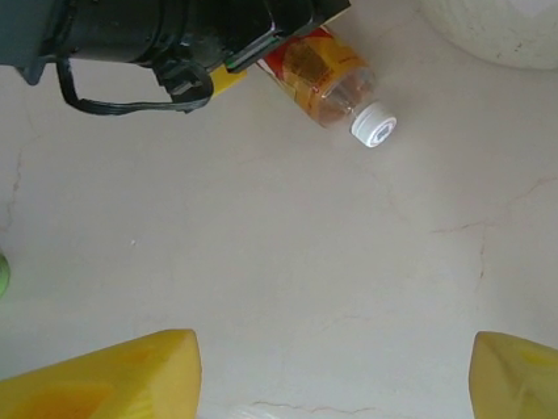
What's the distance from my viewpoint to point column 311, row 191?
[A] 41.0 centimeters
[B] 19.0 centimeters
A
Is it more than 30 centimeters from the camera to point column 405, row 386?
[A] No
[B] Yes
B
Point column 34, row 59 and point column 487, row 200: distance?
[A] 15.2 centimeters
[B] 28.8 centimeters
B
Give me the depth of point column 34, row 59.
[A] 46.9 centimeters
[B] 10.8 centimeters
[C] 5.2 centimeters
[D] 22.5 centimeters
D
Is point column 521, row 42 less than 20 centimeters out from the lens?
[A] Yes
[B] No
B
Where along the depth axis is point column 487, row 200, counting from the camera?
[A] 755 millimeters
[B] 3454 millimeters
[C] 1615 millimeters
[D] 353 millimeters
D
